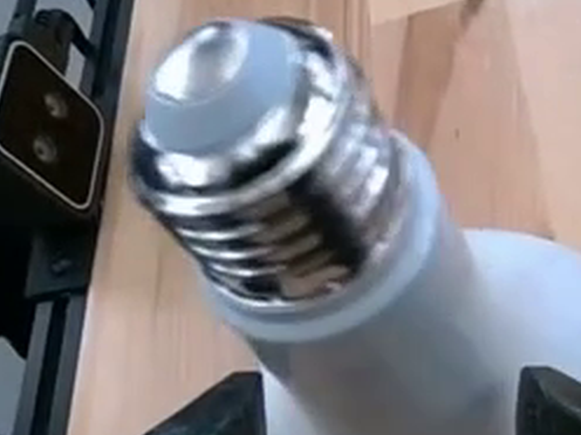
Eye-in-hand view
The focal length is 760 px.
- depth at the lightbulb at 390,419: 10.4 centimeters
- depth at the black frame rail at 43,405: 22.6 centimeters
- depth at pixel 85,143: 25.6 centimeters
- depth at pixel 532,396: 9.7 centimeters
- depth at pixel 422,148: 22.1 centimeters
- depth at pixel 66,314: 24.4 centimeters
